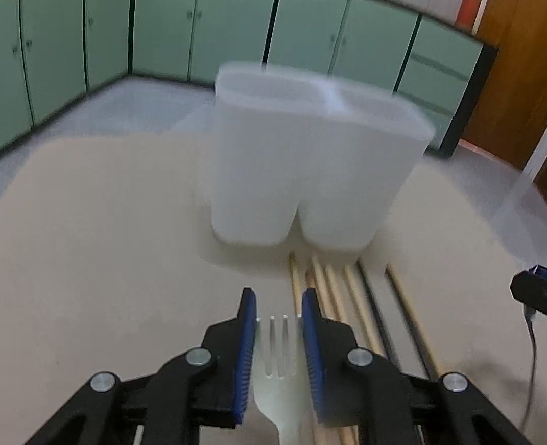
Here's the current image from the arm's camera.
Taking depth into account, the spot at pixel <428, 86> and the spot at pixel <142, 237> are 1.68 meters apart.
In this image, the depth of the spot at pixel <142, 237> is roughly 0.24 meters.
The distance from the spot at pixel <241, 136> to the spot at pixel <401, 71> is 1.61 meters.
